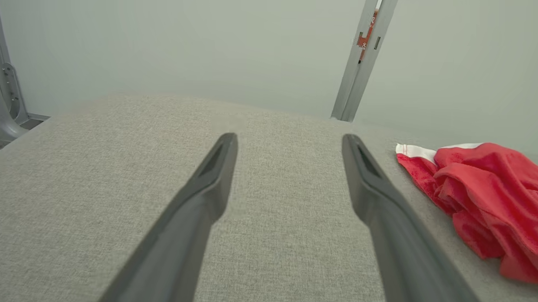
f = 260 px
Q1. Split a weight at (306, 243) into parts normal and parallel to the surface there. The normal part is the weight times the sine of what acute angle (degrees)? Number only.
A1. 90

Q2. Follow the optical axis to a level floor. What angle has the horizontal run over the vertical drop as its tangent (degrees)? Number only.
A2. 54

